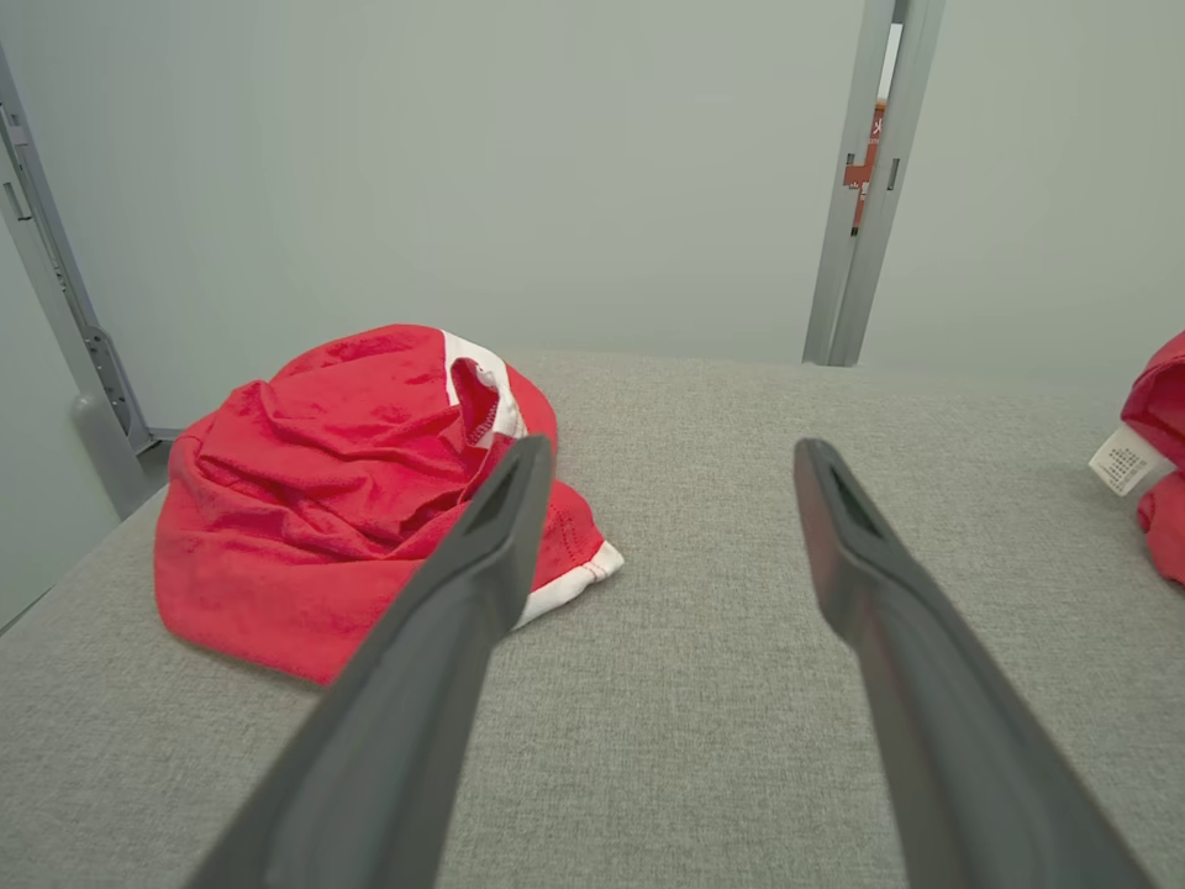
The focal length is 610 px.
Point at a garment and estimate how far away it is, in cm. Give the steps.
Location: (333, 467)
Endpoints: (181, 635), (463, 339)
Size in the image = √((463 - 181)² + (635 - 339)²) = 409 px
Real size ≈ 21.2 cm
Distance from the camera = focal length × real size / size in the image = 610 × 21.2 / 409 = 31.6 cm
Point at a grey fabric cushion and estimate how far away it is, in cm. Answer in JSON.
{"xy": [673, 761], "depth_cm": 20.2}
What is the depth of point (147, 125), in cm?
67.4
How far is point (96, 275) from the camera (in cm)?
76.6
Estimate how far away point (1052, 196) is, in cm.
69.1
